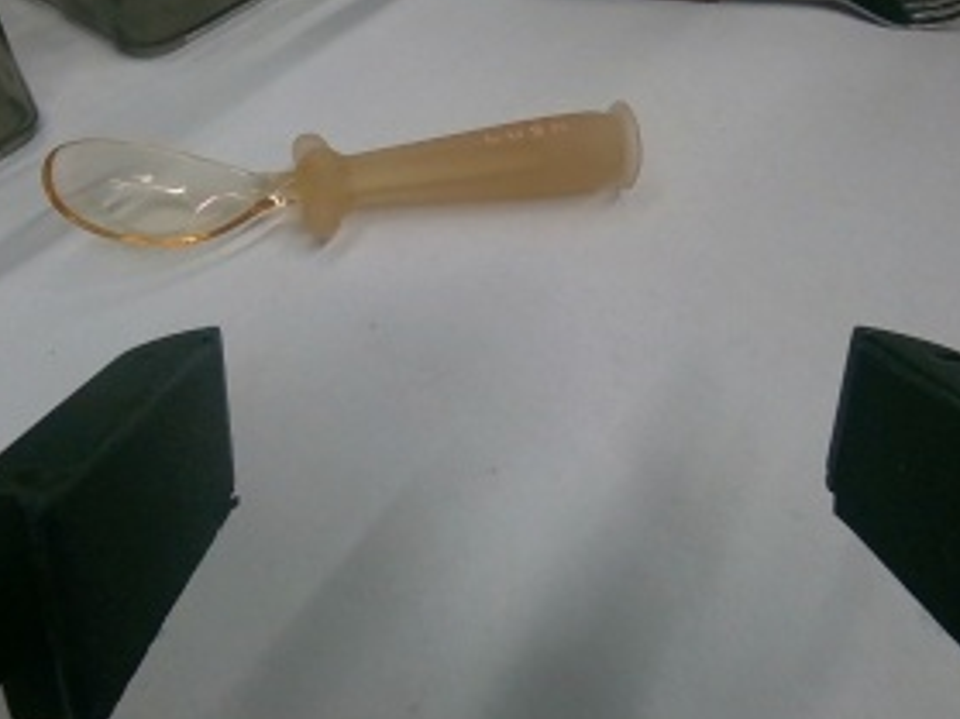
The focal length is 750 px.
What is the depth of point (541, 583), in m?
0.128
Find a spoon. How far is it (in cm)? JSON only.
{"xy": [156, 197], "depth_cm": 17.3}
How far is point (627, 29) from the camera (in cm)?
23.5
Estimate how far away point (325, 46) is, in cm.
21.4
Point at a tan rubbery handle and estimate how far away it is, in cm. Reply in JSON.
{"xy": [569, 153], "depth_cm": 17.7}
